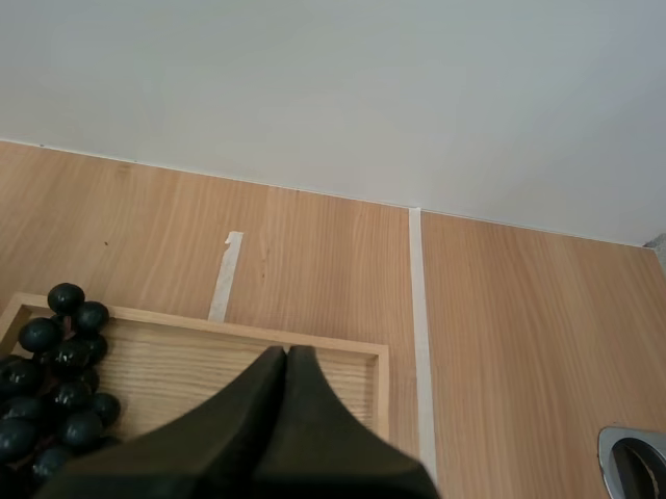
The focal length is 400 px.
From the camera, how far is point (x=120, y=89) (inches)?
12.2 inches.
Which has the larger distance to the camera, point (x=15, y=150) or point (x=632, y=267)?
Point (x=632, y=267).
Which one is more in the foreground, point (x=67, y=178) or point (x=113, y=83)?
Point (x=113, y=83).
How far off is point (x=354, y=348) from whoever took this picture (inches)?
11.5 inches.
